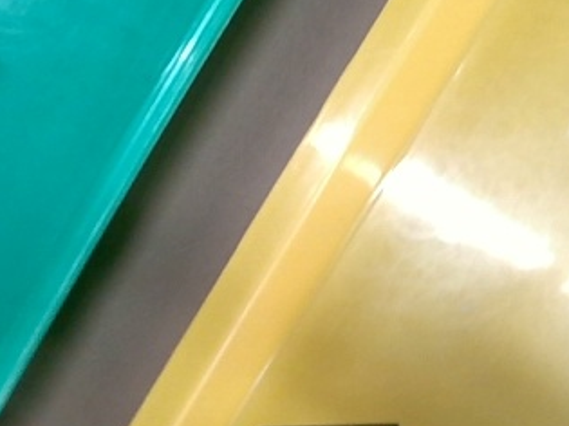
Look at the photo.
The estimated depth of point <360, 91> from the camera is 8.9 inches.
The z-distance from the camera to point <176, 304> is 10.4 inches.
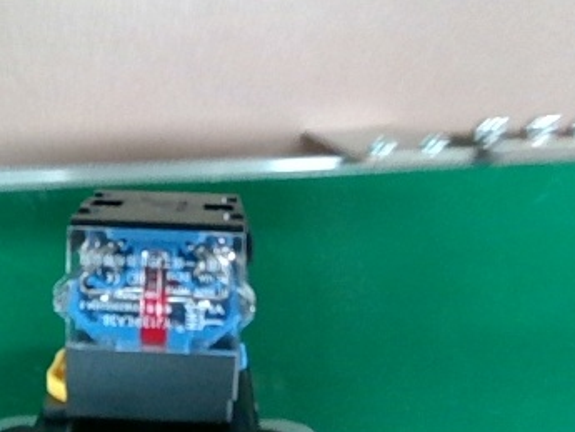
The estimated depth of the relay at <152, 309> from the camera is 4.7 inches.
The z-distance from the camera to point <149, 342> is 4.7 inches.
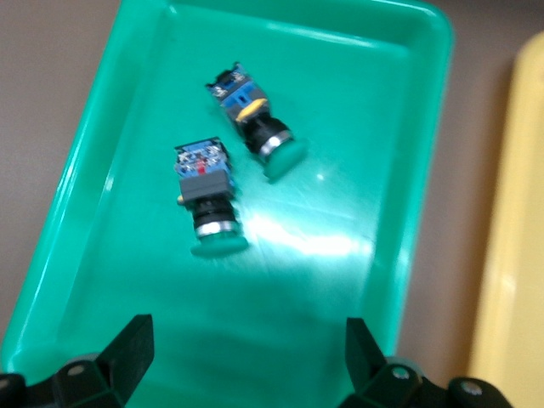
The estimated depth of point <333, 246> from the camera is 9.5 inches.
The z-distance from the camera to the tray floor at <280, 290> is 9.4 inches.
